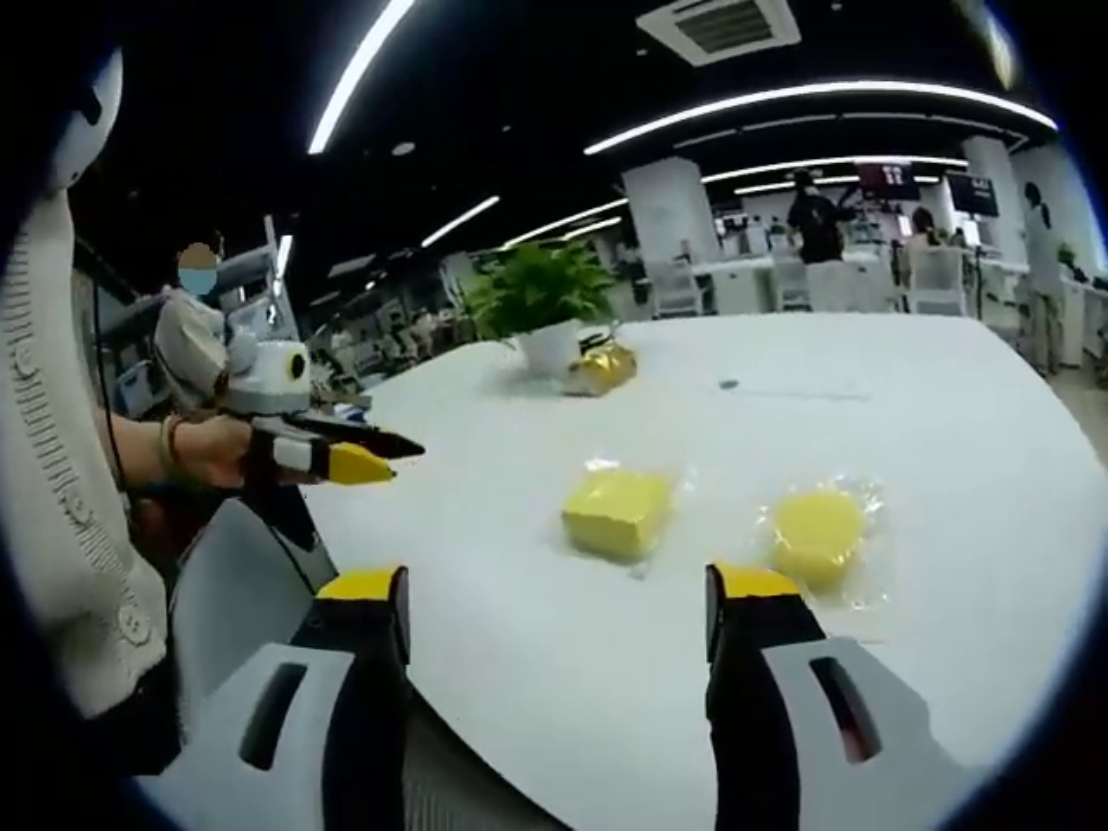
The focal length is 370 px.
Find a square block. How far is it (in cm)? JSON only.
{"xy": [615, 511], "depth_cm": 30.6}
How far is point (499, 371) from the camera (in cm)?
116.9
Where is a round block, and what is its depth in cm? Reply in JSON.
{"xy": [814, 535], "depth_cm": 20.4}
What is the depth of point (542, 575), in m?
0.310
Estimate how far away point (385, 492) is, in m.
0.558
